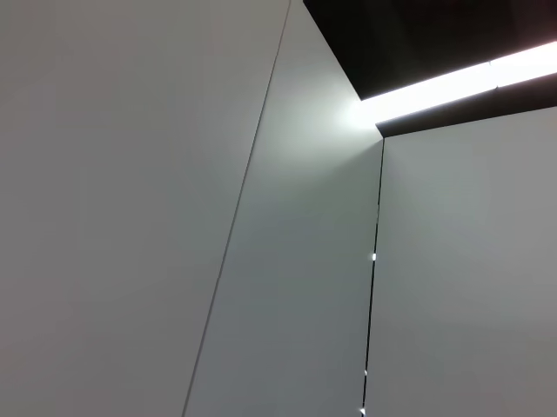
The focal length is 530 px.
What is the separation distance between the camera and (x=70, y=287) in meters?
0.41

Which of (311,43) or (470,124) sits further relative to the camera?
(470,124)

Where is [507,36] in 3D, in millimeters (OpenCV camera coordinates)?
(1014, -758, 2312)

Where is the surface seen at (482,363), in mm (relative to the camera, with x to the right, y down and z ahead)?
(315, 230, 805)

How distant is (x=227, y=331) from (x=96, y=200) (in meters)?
0.21

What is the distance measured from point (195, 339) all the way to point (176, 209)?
0.425ft

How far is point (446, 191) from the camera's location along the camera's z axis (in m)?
1.03

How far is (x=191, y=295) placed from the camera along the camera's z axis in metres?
0.53

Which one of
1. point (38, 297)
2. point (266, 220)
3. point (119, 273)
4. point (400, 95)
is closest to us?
point (38, 297)

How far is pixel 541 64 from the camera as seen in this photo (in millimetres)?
1995

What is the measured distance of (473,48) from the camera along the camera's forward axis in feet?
8.09

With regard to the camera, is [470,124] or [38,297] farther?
[470,124]

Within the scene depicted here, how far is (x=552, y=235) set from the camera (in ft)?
2.82

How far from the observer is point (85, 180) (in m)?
0.44

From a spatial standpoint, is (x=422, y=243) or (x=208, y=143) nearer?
(x=208, y=143)

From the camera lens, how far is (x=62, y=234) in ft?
1.35

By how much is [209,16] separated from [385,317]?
0.59 metres

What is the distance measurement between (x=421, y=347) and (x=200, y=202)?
0.50m

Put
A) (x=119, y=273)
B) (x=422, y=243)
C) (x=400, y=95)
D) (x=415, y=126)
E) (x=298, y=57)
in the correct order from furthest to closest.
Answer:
(x=415, y=126), (x=400, y=95), (x=422, y=243), (x=298, y=57), (x=119, y=273)

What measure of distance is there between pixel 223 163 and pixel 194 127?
6.0cm

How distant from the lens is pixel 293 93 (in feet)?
2.65

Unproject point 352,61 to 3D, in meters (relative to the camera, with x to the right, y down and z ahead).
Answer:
(0.427, -0.811, 2.875)

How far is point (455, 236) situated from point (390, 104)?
1.84m
